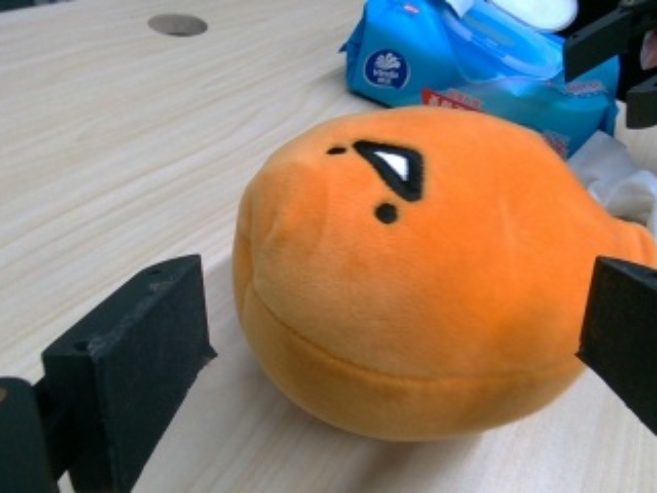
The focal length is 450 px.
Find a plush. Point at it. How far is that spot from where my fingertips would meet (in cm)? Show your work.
Where the fingertips would meet: pixel (393, 276), depth ≈ 11.4 cm
Plush: pixel (423, 235), depth ≈ 11.1 cm
Forward = object depth - fingertip depth = 11.1 - 11.4 = -0.3 cm
Right of the fingertips ≈ 0.7 cm
Down from the fingertips ≈ -1.0 cm
Straight-line distance = √(forward² + right² + down²) = √((-0.3)² + 0.7² + (-1.0)²) = 1.3 cm
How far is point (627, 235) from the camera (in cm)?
14.8
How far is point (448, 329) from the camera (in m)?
0.110
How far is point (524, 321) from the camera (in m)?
0.117
